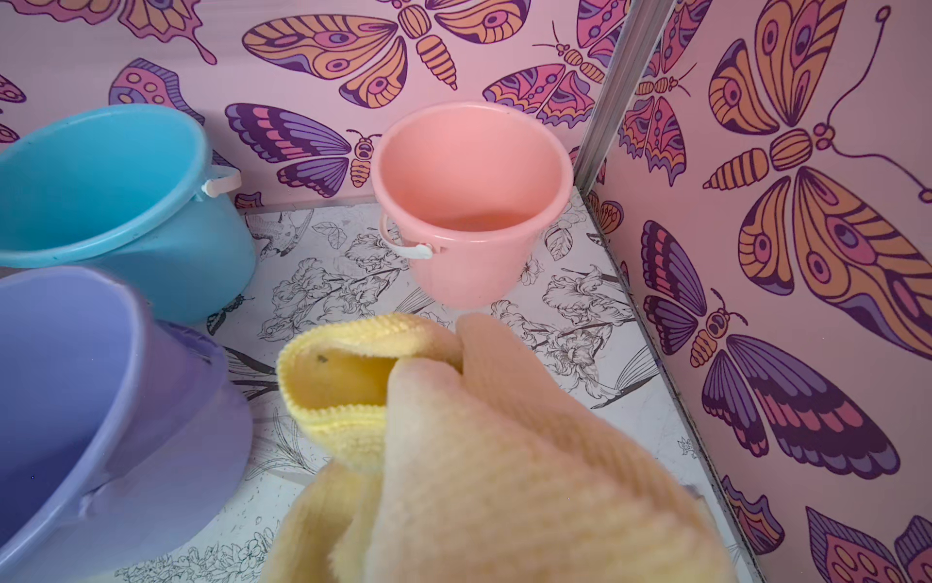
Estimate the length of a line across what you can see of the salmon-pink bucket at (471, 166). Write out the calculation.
True span ≈ 19.9 cm
Edges: (379, 143), (536, 241)
Span in pixels = √((536 - 379)² + (241 - 143)²) = 185 px
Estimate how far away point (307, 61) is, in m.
0.423
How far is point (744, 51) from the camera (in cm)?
32.1
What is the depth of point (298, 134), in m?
0.496
